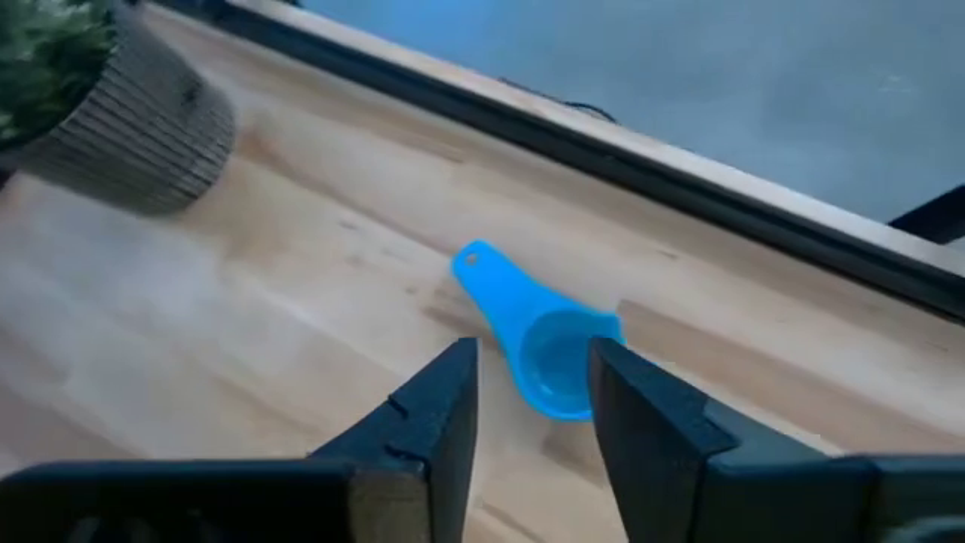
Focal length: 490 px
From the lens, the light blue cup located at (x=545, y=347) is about 30 cm away.
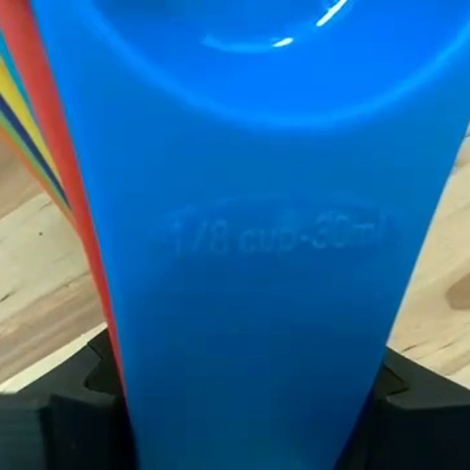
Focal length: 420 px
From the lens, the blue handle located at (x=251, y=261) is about 5 cm away.
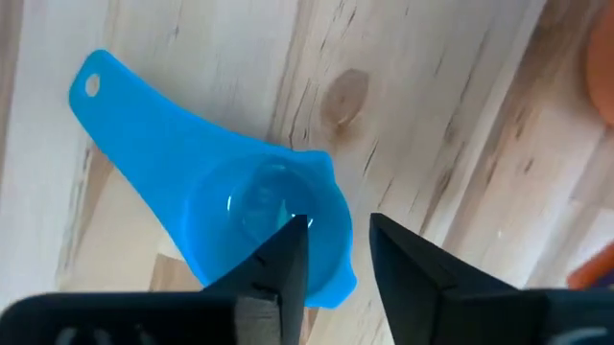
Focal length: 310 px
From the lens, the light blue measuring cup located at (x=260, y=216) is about 14 cm away.
